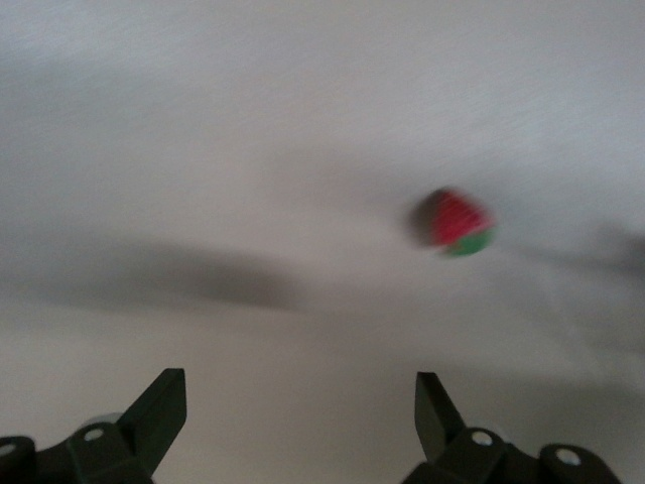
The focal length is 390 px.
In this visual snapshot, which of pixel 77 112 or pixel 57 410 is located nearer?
pixel 77 112

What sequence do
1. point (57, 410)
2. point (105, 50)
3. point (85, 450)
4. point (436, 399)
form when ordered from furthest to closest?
point (57, 410) → point (105, 50) → point (436, 399) → point (85, 450)

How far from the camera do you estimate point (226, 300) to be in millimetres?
228

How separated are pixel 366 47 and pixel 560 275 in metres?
0.181

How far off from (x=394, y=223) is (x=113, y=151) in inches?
6.04

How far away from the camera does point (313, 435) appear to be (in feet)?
0.868

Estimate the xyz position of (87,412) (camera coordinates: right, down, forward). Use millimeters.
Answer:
(-149, 104, 242)

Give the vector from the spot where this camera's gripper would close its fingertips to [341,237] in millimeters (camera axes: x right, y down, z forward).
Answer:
(19, -67, 59)

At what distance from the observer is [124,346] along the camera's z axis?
0.230m

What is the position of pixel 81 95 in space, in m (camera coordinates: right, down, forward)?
(-0.119, -0.073, 0.188)

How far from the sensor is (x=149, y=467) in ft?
0.395

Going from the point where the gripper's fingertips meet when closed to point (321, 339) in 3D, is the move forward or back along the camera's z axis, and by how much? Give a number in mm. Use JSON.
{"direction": "forward", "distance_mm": 78}

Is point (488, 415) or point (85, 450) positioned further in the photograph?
point (488, 415)

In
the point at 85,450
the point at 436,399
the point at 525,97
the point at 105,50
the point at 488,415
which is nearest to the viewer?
the point at 85,450

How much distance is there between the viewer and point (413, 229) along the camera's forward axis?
22.6 centimetres

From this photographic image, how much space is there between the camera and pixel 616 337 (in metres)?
0.263

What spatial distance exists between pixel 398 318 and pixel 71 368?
0.200 m

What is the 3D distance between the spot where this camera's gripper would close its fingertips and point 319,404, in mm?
103

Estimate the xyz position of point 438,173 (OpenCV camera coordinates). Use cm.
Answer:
(6.3, -4.0, 21.7)

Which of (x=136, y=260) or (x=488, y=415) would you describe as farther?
(x=488, y=415)

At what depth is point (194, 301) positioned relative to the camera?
0.743 feet

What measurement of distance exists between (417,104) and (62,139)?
0.181m

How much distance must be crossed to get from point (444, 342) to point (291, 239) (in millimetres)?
121

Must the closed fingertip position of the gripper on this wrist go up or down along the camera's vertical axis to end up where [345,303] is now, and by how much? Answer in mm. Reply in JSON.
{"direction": "up", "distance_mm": 28}

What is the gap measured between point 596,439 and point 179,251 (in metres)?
0.324

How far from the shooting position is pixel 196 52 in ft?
0.613

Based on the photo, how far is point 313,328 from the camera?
0.785 feet
